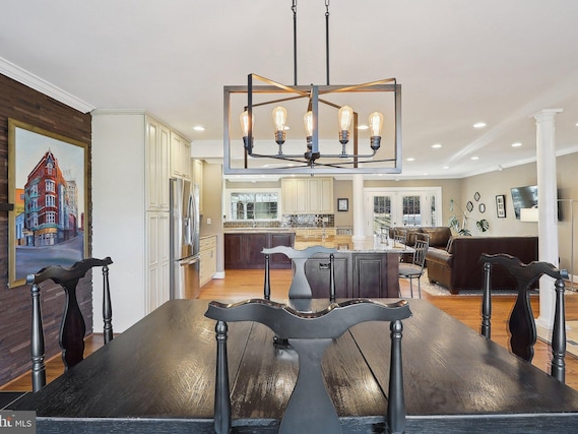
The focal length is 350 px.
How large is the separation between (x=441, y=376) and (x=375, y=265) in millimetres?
3218

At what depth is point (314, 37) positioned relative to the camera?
211 cm

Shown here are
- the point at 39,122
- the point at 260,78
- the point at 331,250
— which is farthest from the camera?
the point at 39,122

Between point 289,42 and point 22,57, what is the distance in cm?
184

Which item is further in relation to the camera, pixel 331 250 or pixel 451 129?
pixel 451 129

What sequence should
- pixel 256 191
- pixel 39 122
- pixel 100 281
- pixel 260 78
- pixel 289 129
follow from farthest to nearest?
1. pixel 256 191
2. pixel 289 129
3. pixel 100 281
4. pixel 39 122
5. pixel 260 78

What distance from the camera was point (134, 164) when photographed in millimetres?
3568

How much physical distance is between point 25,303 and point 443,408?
302cm

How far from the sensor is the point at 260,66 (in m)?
2.53

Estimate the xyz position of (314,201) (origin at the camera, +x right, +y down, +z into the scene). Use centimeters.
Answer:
(66, -39, 887)

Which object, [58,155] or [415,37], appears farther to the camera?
[58,155]

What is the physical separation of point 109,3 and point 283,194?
23.6 feet

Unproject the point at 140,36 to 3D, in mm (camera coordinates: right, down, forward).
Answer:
(-895, -1092, 2090)

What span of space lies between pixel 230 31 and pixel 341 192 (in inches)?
309

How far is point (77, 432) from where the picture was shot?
94 centimetres

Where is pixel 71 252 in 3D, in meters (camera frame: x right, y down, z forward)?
(-2.01, 0.33, 3.20)

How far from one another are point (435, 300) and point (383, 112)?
2.83 m

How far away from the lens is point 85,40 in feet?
7.01

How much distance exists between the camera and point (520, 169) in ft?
24.1

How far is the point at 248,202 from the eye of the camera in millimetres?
9286

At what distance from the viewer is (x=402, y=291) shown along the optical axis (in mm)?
5577

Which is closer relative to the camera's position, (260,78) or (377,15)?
(260,78)

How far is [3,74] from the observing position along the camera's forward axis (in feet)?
8.25
